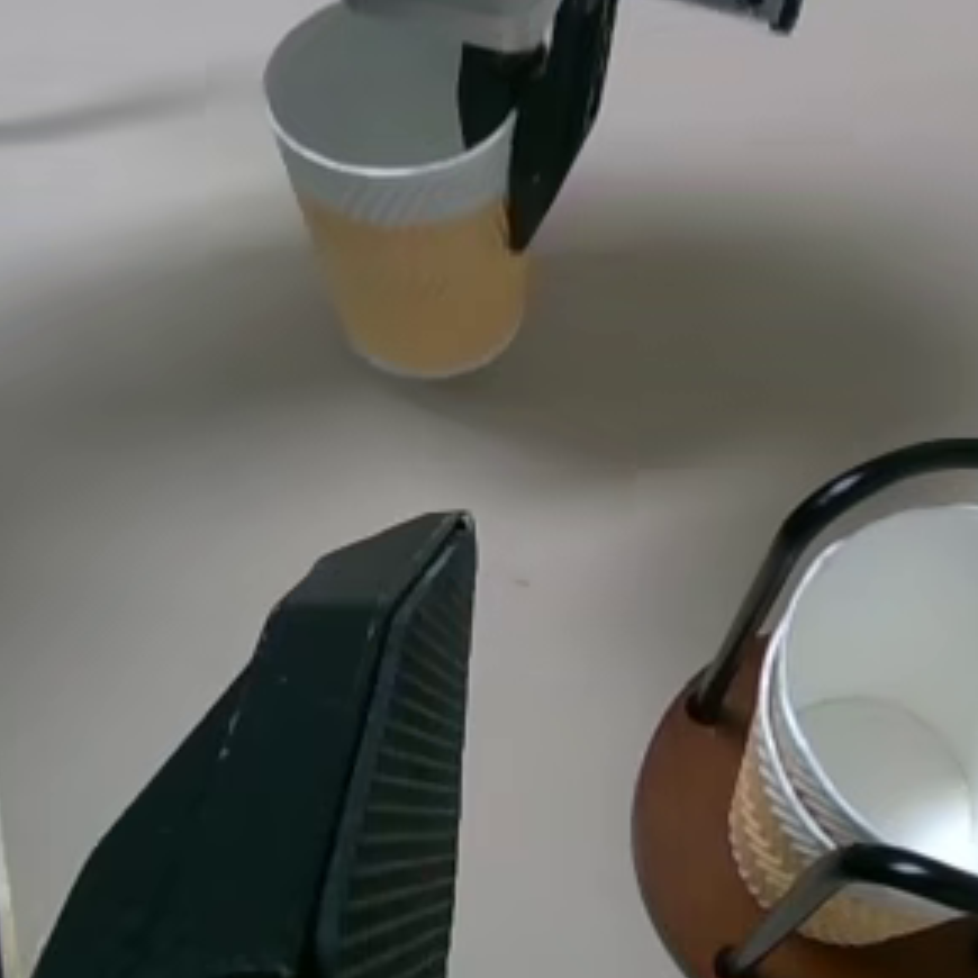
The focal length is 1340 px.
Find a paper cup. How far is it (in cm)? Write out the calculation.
Position in the image: (409, 210)
Endpoints: (307, 221), (512, 152)
Size in the image = √((512 − 307)² + (221 − 152)²) = 216 px
Real size ≈ 5.4 cm
Depth = focal length × real size ÷ size in the image = 1340 × 5.4 ÷ 216 = 33.5 cm
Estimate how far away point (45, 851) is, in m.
0.33
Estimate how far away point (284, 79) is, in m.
0.31
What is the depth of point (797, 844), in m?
0.25
